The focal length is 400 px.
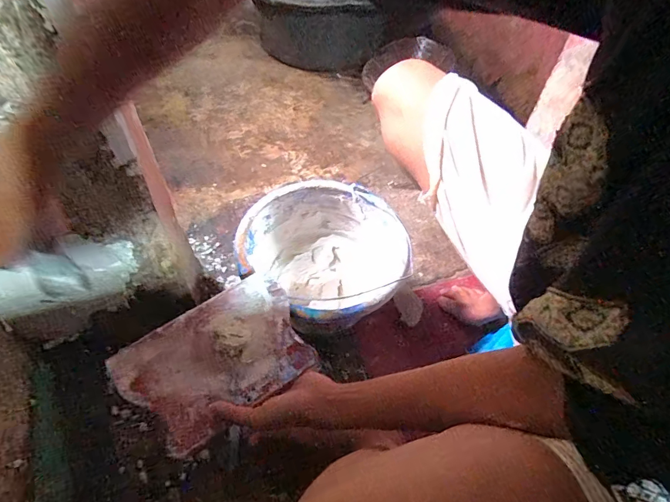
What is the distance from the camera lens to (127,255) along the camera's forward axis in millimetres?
493

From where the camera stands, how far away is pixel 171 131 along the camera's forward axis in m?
1.01

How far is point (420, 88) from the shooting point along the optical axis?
56.7 centimetres

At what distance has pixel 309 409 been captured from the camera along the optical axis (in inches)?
15.91

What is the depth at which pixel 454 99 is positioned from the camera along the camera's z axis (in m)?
0.54

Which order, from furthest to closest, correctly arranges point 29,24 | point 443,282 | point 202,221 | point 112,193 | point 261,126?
point 261,126 → point 202,221 → point 443,282 → point 112,193 → point 29,24

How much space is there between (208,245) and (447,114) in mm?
496

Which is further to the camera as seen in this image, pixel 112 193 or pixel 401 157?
pixel 401 157

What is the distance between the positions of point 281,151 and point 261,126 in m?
0.12

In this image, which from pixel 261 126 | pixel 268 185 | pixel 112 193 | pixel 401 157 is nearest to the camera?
pixel 112 193

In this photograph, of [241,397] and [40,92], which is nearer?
[40,92]

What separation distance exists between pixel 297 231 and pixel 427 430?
0.41 meters

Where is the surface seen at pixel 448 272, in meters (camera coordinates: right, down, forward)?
(0.211, 0.040, 0.763)

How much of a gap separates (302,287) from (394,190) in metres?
0.36

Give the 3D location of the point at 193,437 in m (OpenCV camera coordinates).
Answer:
(-0.142, 0.187, 0.400)

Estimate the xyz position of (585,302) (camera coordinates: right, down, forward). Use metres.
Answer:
(0.137, 0.028, 0.225)

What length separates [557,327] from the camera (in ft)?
0.77

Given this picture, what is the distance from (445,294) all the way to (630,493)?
1.667 ft

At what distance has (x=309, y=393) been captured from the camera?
1.368ft

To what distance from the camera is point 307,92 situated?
1153mm

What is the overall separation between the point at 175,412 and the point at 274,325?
0.14 metres

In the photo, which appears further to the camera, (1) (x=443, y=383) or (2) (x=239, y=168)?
(2) (x=239, y=168)

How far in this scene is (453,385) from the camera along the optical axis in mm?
370
